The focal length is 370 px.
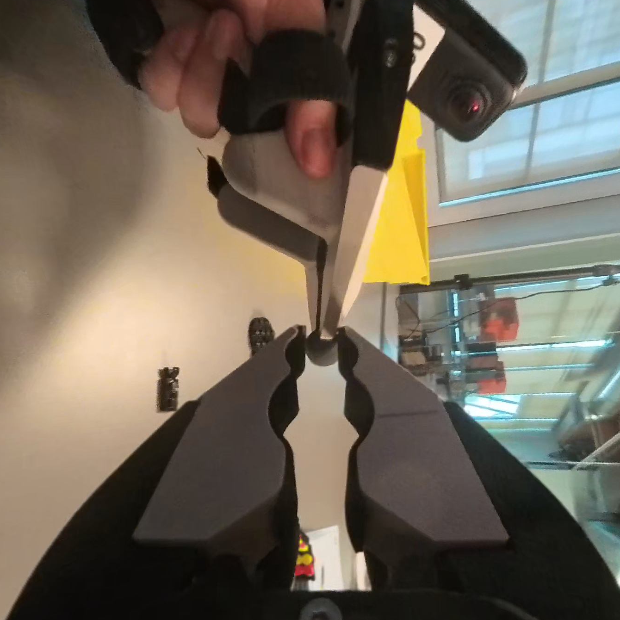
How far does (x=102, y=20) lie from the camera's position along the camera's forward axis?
16.4 cm

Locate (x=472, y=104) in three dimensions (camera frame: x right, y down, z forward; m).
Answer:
(0.087, -0.106, 0.212)

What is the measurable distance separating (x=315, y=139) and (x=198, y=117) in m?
0.06

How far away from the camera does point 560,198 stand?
3.32 m

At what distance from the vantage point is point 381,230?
396 mm

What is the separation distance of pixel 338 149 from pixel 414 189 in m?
0.45

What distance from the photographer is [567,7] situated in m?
2.41

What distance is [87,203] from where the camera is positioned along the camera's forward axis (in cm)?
16.3

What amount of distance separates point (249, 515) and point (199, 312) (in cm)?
16.5

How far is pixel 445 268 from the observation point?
3651mm

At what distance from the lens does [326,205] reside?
0.15 meters

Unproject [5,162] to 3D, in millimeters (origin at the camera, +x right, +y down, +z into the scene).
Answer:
(-100, -47, 136)

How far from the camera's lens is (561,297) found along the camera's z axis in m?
4.44

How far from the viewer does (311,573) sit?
0.27m

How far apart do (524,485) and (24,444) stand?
14.9 centimetres

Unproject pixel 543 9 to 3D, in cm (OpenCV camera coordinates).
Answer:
(139.0, -173.9, 243.8)
